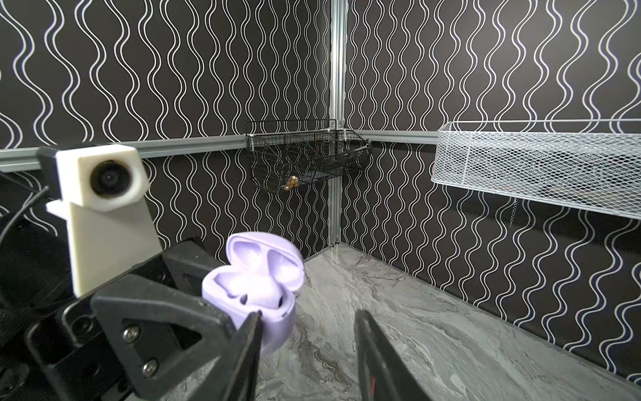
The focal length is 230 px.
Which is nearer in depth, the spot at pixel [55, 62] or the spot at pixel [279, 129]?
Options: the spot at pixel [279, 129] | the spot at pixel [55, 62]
the spot at pixel [55, 62]
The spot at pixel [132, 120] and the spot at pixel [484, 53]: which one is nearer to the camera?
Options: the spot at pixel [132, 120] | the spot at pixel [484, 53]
the spot at pixel [132, 120]
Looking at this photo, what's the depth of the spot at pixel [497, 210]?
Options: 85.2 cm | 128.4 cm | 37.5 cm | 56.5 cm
56.5 cm
